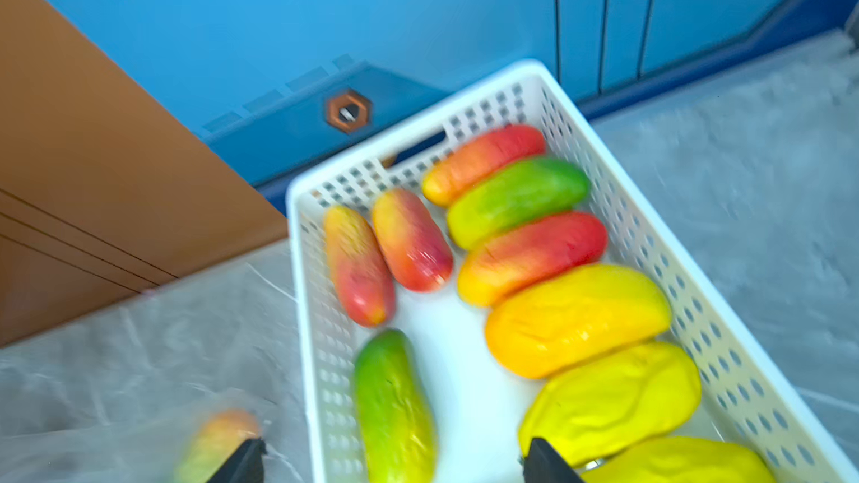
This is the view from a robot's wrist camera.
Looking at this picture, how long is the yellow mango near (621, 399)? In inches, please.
About 4.6 in
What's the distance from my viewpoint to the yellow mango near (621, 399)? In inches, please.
About 9.1 in
